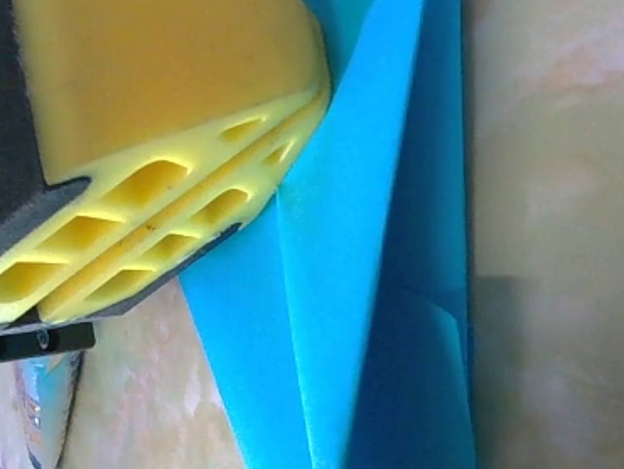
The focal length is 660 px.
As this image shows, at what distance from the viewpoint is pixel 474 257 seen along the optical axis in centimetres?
8.2

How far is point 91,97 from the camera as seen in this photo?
0.076 meters

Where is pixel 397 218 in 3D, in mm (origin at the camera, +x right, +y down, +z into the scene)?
(11, -2, 89)

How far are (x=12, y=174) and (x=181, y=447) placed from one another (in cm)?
11.3

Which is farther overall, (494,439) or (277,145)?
(277,145)

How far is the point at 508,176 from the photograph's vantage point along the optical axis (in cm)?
7.7

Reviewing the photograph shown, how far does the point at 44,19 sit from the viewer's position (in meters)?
0.075

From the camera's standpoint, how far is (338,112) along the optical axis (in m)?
0.094

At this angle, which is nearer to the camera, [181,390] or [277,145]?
[277,145]

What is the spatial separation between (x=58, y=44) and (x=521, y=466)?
72mm

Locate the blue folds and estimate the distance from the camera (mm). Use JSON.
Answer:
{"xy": [363, 280], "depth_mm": 88}

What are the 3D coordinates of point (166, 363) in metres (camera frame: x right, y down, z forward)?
(-0.040, 0.035, 0.177)

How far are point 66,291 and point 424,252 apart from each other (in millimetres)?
58

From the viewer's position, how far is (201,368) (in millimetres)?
156

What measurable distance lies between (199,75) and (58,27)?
1.7 centimetres

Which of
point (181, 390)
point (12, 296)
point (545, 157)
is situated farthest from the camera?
point (181, 390)

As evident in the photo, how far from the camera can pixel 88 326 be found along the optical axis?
0.153 m

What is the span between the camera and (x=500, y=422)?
78 mm
